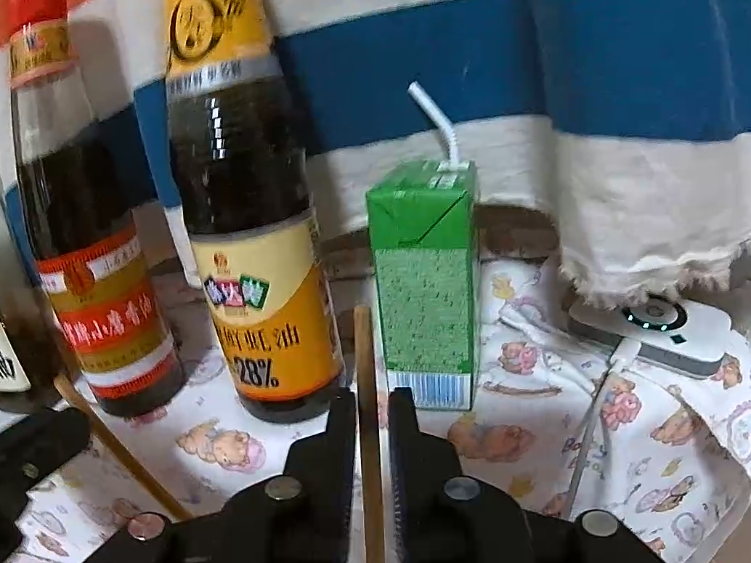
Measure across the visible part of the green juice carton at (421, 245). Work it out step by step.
Physical size ~ 15.4 cm
Opposite edges: (420, 86), (423, 408)
Size in the image = sqrt((423 - 420)**2 + (408 - 86)**2) = 322 px
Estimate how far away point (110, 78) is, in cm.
21.1
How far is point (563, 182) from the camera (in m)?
0.139
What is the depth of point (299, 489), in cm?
7.6
